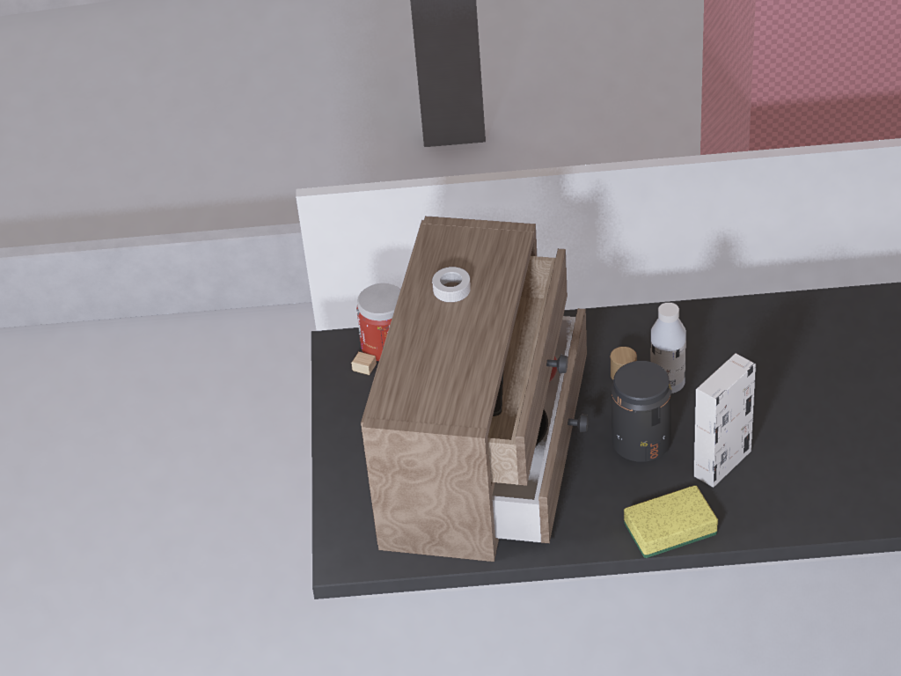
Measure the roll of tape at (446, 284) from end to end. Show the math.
Real size ≈ 5.1 cm
Opposite edges: (433, 284), (469, 284)
Size in pixels = 469 − 433 = 36 px
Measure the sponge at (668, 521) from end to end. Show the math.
Real size ≈ 12.0 cm
Opposite edges: (631, 534), (710, 508)
Size in pixels = √((710 − 631)² + (534 − 508)²) = 83 px
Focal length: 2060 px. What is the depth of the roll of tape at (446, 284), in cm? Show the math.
Distance from the camera = focal length × real size ÷ size in pixels = 2060 × 5.1 ÷ 36 = 291.8 cm
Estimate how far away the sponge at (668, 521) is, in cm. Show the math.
Distance from the camera = focal length × real size ÷ size in pixels = 2060 × 12.0 ÷ 83 = 297.8 cm
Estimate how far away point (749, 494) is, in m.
2.958
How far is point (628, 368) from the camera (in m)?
2.970
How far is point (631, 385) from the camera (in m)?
2.945
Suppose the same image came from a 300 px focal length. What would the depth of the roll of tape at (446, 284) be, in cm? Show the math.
Distance from the camera = focal length × real size ÷ size in pixels = 300 × 5.1 ÷ 36 = 42.5 cm
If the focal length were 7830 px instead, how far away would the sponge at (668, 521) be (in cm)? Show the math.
Distance from the camera = focal length × real size ÷ size in pixels = 7830 × 12.0 ÷ 83 = 1132.0 cm
